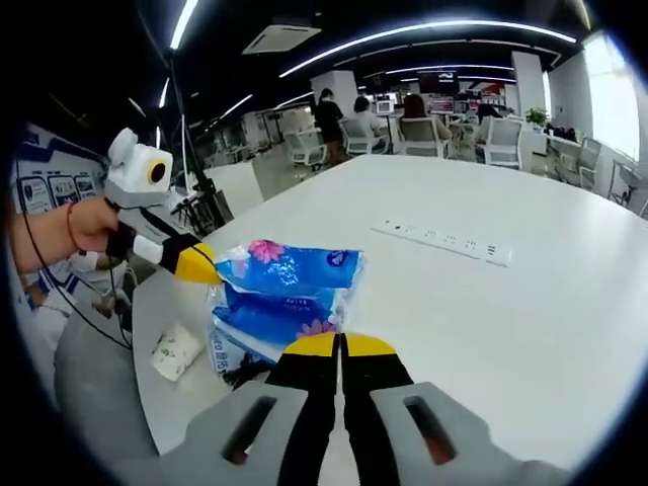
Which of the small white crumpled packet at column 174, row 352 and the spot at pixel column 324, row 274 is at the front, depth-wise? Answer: That's the spot at pixel column 324, row 274.
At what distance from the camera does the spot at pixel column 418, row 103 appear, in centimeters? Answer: It's about 176.8 centimeters away.
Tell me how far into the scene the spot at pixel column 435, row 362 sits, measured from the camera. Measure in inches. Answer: 7.4 inches from the camera.
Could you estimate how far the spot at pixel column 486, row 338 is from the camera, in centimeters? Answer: Looks like 18.7 centimeters.
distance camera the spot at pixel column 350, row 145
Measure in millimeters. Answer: Depth: 2928 millimeters.
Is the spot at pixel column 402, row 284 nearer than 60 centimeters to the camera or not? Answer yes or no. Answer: Yes.
